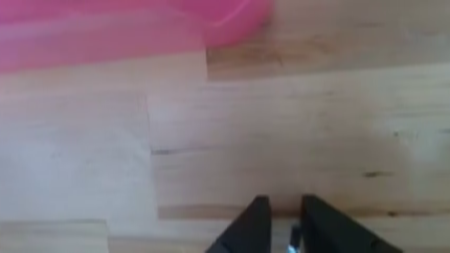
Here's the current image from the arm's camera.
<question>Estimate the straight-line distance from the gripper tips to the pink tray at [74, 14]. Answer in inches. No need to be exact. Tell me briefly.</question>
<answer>Something like 4 inches.</answer>
